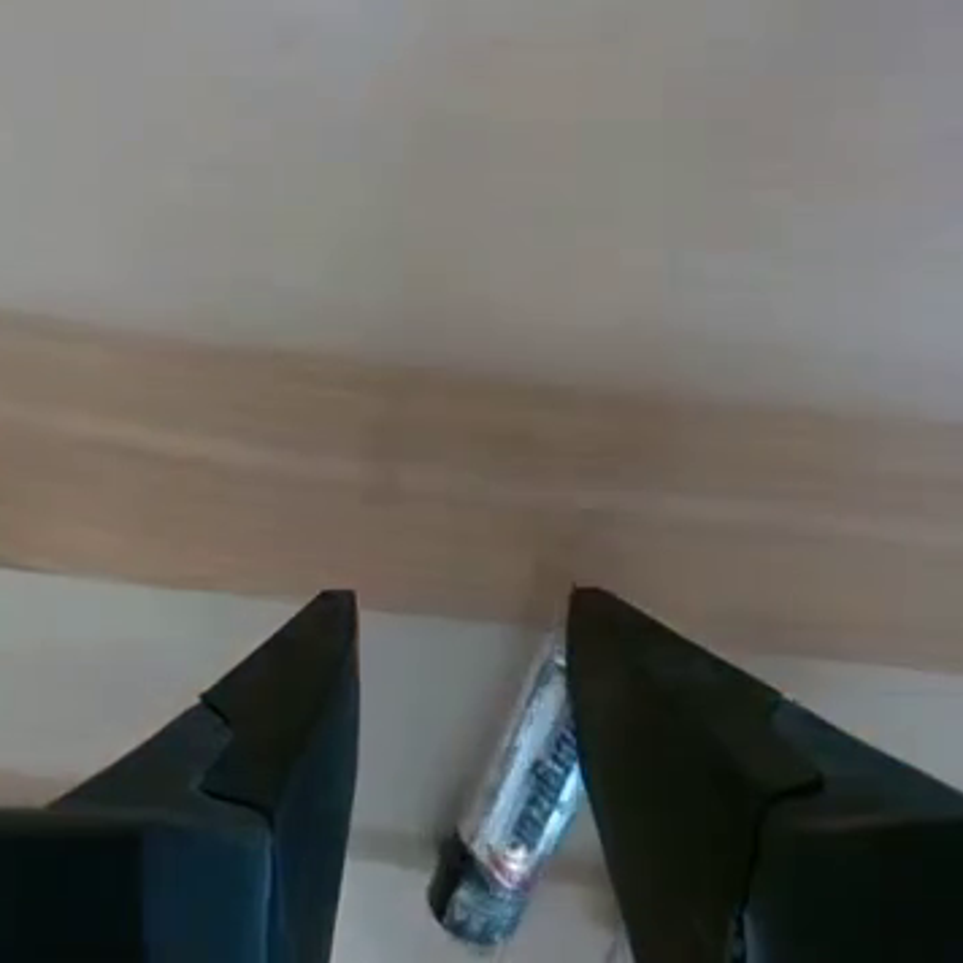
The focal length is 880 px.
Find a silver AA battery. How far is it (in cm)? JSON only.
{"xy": [501, 845], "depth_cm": 13.5}
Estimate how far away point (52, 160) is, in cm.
11.7
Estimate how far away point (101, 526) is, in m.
0.13
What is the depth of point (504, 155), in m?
0.11
